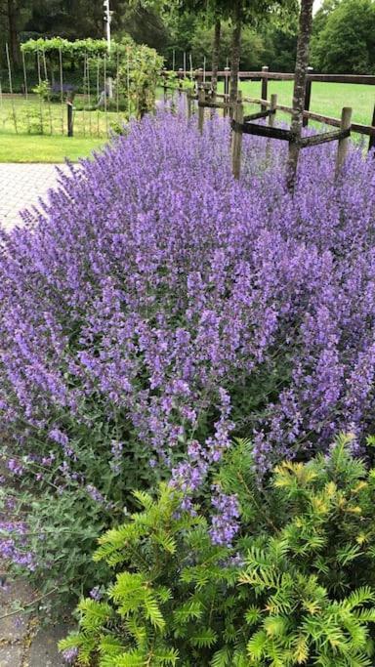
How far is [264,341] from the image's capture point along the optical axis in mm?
2555

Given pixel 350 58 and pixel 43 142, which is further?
pixel 350 58

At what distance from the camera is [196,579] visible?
1.56m

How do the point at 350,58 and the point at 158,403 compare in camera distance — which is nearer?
the point at 158,403

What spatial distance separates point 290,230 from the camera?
13.7 feet

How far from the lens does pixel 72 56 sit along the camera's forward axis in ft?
92.0

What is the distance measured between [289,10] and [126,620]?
8187 millimetres

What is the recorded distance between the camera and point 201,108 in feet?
30.6

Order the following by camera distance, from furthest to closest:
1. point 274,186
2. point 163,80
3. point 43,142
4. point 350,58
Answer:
point 350,58, point 163,80, point 43,142, point 274,186

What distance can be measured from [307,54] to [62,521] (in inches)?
182

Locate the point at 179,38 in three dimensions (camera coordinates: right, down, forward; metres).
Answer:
(-0.69, -24.43, 46.97)

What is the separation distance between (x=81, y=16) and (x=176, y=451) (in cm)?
4653

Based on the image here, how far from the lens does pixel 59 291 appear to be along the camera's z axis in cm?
341

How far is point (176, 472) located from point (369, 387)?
906 millimetres

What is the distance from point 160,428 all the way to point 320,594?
2.90 ft

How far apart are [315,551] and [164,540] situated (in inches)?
16.5

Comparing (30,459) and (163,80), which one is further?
(163,80)

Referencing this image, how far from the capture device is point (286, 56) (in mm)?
54500

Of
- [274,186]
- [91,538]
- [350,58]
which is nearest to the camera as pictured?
[91,538]

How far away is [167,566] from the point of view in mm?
1636

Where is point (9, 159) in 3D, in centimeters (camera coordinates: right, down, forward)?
(-389, -380, 1239)

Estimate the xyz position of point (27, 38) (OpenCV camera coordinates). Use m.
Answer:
(-11.78, -21.76, 41.84)

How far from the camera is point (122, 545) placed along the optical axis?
1.53 metres
